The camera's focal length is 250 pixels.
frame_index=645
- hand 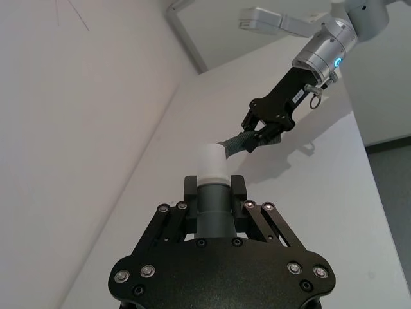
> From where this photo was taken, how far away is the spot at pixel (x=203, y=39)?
~93.5 centimetres.
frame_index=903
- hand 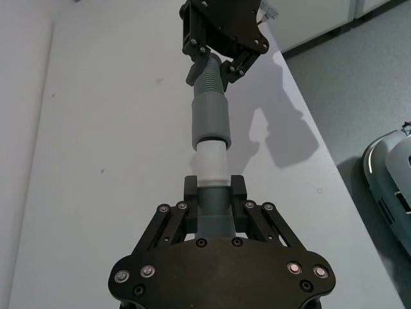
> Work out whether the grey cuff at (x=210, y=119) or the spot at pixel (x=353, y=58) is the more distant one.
The spot at pixel (x=353, y=58).
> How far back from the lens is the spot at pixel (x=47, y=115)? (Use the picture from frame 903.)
~48.2 centimetres.
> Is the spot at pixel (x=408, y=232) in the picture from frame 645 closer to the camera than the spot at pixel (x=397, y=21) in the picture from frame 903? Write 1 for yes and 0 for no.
1
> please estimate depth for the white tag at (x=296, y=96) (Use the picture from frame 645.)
~35.1 centimetres.
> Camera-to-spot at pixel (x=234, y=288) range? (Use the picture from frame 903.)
~9.6 centimetres.
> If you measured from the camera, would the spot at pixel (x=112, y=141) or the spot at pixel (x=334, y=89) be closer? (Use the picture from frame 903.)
The spot at pixel (x=112, y=141).
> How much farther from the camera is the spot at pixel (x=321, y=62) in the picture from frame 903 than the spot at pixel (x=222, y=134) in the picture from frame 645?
64.1 centimetres.
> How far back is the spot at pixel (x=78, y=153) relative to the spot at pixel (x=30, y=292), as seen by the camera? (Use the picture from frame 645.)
~11.5 centimetres.
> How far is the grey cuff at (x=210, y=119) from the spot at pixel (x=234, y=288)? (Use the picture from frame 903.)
~11.5 centimetres.
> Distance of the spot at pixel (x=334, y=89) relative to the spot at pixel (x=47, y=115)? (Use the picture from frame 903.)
~105.9 centimetres.
